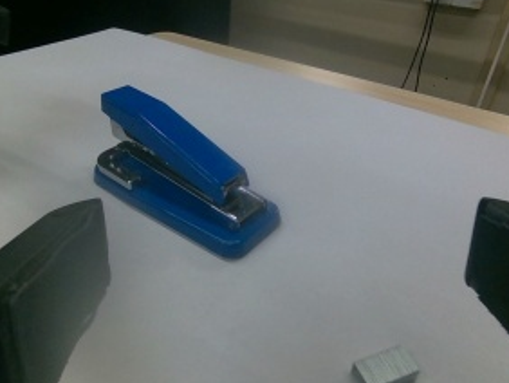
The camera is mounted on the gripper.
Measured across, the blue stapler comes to 5.7 cm.
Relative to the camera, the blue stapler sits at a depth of 24.6 cm.
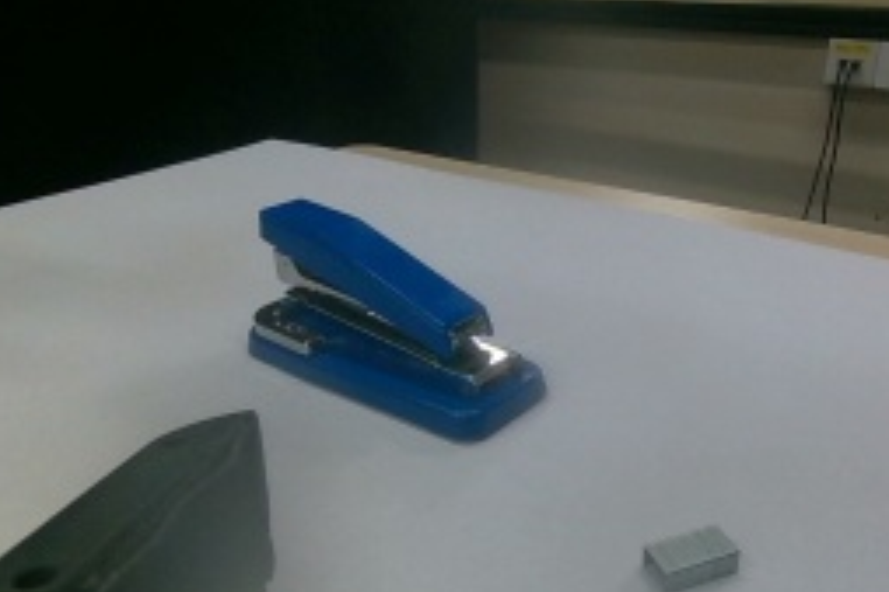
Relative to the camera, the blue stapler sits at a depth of 29.7 cm.
